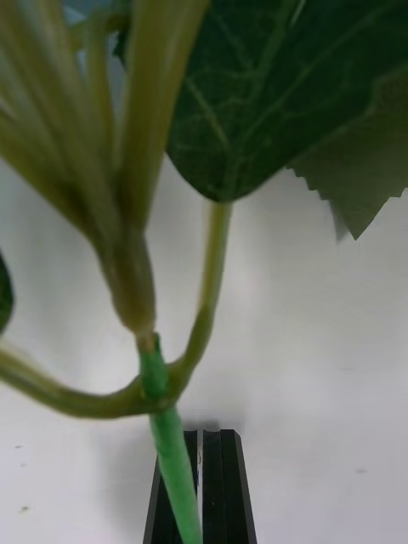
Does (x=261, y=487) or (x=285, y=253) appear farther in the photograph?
(x=261, y=487)

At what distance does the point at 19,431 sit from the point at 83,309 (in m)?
0.050

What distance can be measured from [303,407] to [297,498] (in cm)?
3.8

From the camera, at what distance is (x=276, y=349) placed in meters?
0.103

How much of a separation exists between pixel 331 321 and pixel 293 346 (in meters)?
0.014

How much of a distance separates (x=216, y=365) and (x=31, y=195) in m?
0.071

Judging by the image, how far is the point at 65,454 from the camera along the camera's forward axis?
4.33 inches

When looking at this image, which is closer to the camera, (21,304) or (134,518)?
(21,304)

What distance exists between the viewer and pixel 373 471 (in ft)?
0.382

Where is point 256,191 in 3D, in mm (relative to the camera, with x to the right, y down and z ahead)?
(14, -21, 86)

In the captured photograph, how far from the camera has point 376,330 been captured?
103 millimetres

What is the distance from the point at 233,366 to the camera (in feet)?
0.341

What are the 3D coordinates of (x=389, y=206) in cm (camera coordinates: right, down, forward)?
(5.2, -1.9, 9.3)

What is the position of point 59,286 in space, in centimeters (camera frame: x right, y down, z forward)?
(-3.9, 0.4, 9.1)

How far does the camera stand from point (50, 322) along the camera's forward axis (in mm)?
97

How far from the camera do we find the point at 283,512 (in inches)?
4.71

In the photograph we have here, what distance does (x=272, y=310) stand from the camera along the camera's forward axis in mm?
100

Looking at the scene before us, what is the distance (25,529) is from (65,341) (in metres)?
0.077

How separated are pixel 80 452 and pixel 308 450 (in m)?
0.077

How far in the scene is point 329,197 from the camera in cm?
8.7
